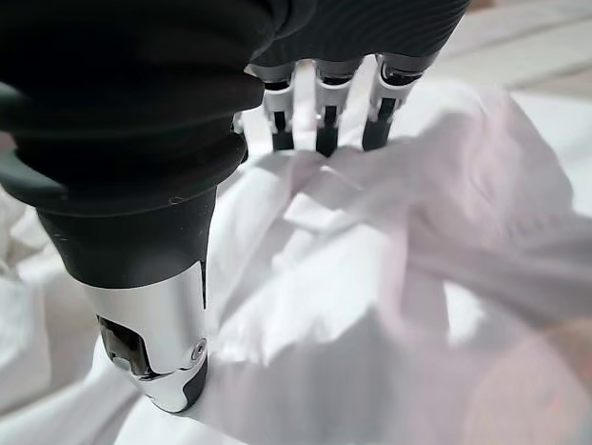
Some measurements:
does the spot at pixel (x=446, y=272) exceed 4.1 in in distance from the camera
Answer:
yes
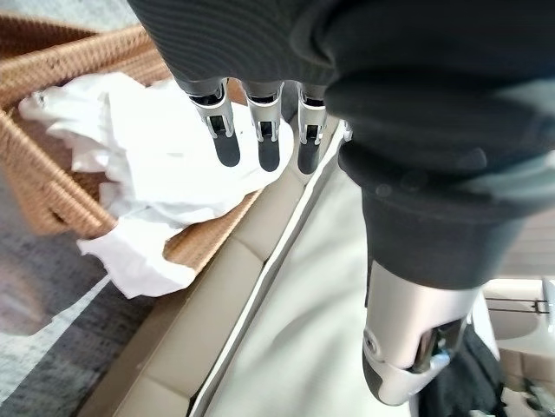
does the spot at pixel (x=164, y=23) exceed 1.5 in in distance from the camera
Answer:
yes
